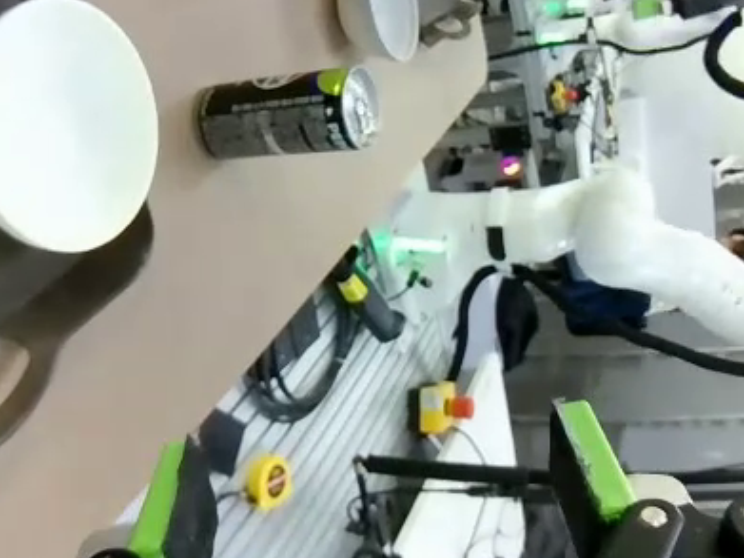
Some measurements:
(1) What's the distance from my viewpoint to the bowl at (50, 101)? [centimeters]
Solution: 30.4
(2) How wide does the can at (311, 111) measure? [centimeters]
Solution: 4.7
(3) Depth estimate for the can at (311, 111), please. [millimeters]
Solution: 408
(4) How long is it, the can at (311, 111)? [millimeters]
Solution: 117
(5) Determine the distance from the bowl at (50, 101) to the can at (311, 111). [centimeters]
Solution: 15.8
